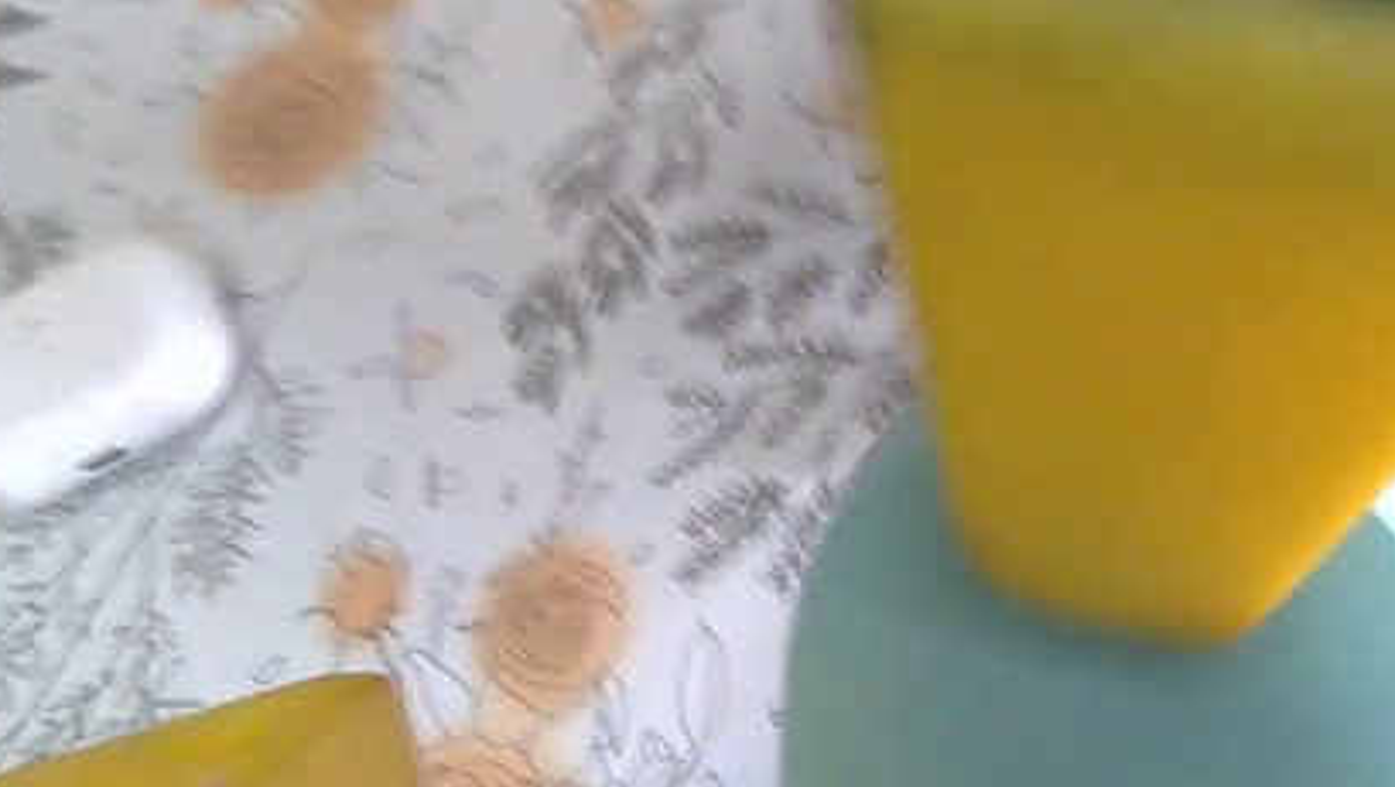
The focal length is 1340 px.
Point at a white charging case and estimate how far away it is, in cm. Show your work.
Position in the image: (104, 360)
Edges: (27, 288), (121, 463)
Size in pixels = √((121 - 27)² + (463 - 288)²) = 199 px
Real size ≈ 4.1 cm
Depth = focal length × real size / size in pixels = 1340 × 4.1 / 199 = 27.6 cm
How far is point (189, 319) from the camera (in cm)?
26.6
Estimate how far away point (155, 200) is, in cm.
30.2
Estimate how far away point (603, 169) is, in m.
0.289
